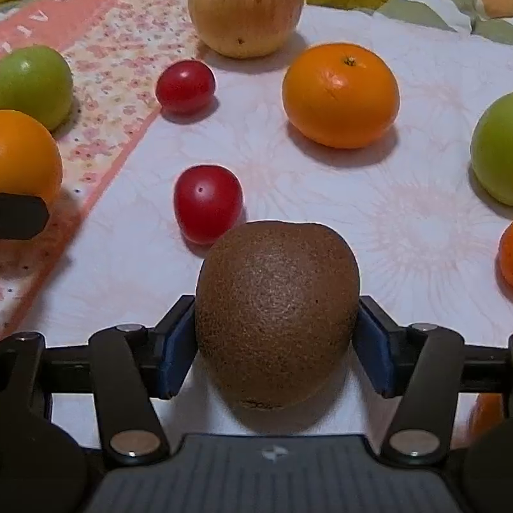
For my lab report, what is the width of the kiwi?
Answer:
4.3 centimetres
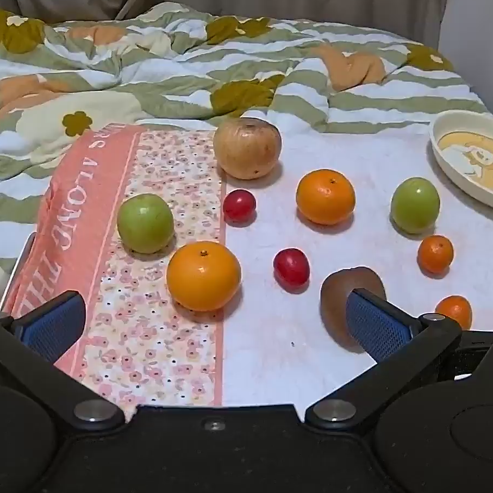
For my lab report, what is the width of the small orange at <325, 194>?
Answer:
5.7 centimetres
